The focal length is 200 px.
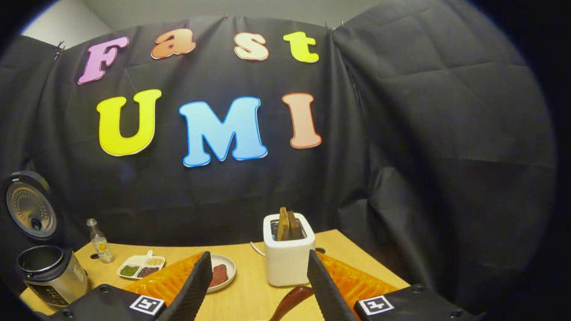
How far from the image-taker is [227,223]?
2.724ft

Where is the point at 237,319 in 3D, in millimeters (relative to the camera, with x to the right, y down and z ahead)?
(-90, 393, 290)

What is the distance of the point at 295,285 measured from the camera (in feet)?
1.382

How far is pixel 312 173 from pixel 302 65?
0.643 m

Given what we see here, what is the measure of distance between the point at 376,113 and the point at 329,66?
0.393 metres

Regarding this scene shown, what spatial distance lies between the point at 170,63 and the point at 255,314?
1140 mm

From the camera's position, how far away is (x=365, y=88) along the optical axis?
91.4cm

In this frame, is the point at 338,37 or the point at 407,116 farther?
the point at 338,37

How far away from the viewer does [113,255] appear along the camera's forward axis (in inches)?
17.45

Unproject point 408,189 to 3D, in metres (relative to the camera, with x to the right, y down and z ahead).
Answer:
(0.548, 0.135, 0.752)

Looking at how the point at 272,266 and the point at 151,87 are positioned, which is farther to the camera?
the point at 151,87

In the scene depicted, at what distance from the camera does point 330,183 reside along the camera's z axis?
3.047 feet

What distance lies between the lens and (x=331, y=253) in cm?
57.2

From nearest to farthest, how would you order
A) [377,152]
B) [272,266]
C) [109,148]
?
1. [272,266]
2. [109,148]
3. [377,152]

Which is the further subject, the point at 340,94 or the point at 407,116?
the point at 340,94

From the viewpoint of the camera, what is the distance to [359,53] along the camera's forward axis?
88.7cm

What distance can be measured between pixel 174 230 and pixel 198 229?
11.9 centimetres

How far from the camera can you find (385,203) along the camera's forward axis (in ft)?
2.657

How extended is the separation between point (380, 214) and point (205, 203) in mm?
791

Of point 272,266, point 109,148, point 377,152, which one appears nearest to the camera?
point 272,266

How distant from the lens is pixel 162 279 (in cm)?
7.7

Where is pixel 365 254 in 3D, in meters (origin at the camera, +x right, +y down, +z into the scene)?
(0.267, 0.332, 0.533)

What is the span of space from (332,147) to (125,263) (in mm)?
1031
